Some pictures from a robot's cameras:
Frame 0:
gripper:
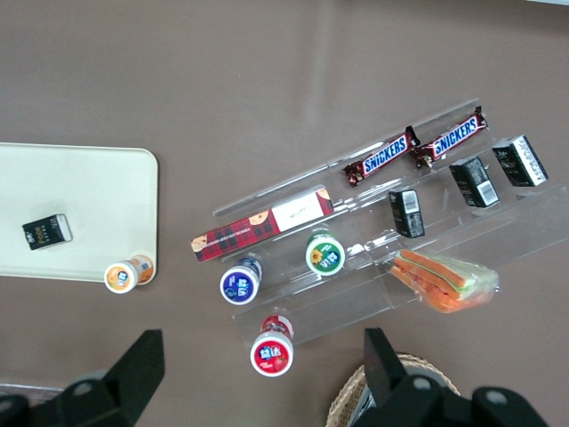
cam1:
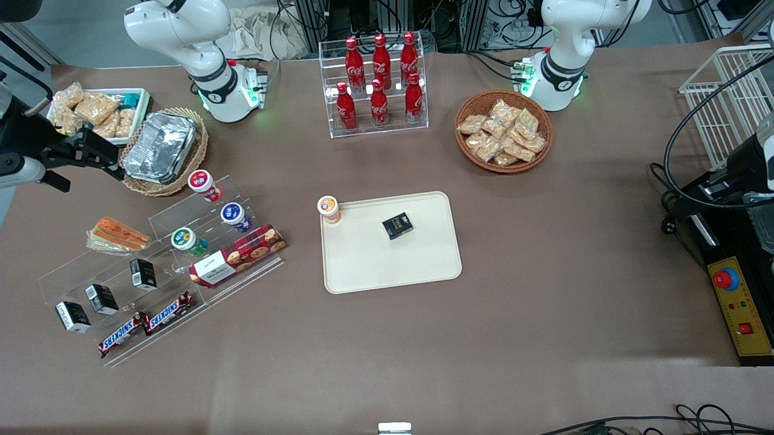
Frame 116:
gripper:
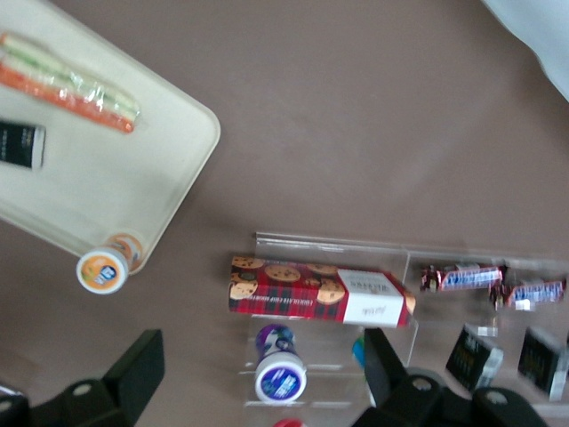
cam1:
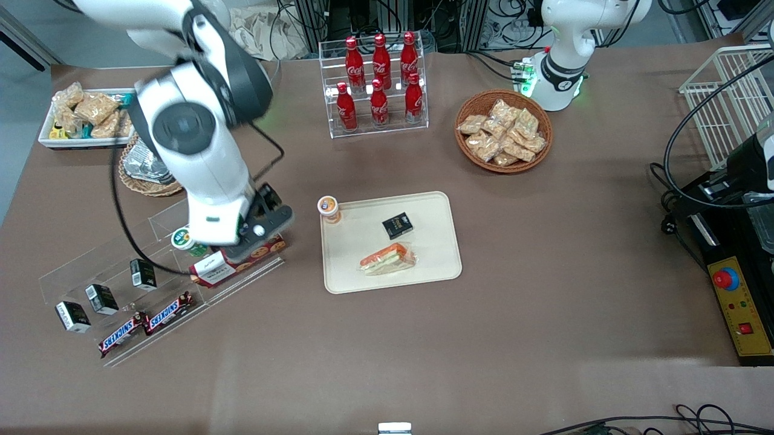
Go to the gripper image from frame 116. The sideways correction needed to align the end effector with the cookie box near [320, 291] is 5 cm to the right.
